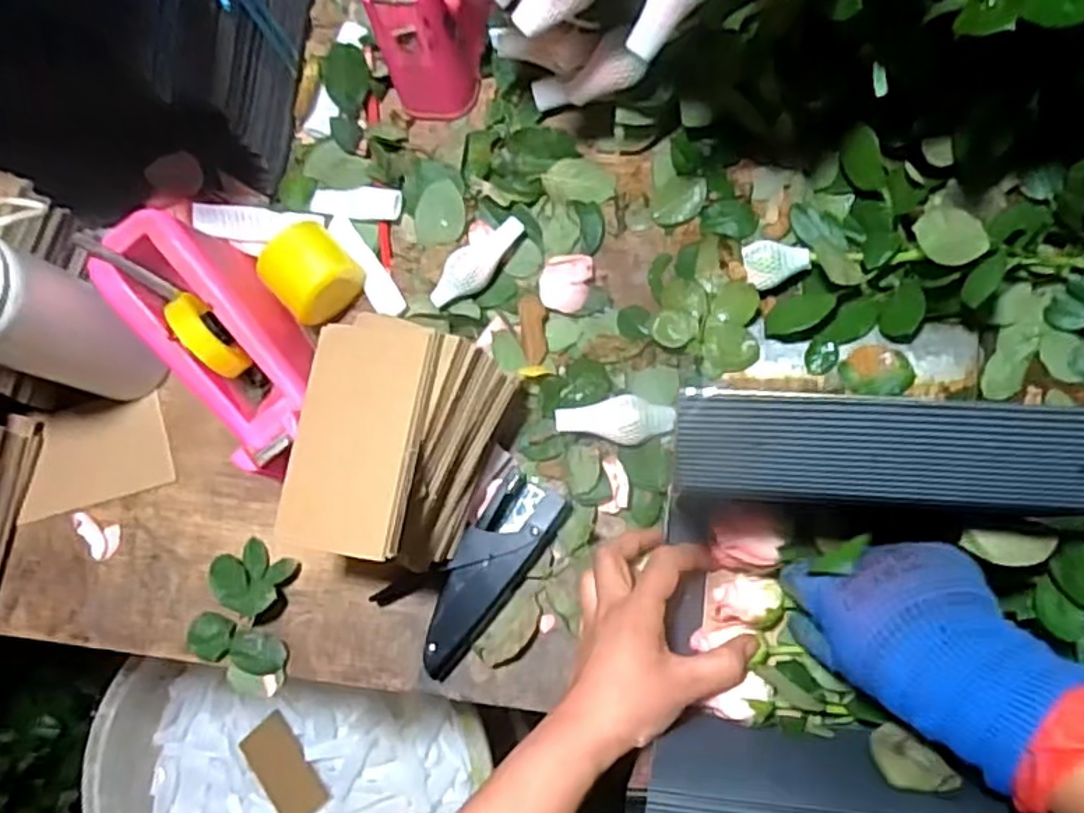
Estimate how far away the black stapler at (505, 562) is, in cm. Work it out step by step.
Edge pixels: (557, 491), (427, 673)
True size ≈ 15.6 cm
Size in pixels = sqrt((557 - 427)^2 + (673 - 491)^2) = 224 px
Focal length ≈ 780 px
Distance = focal length * true size / size in pixels = 780 * 15.6 / 224 = 54.3 cm
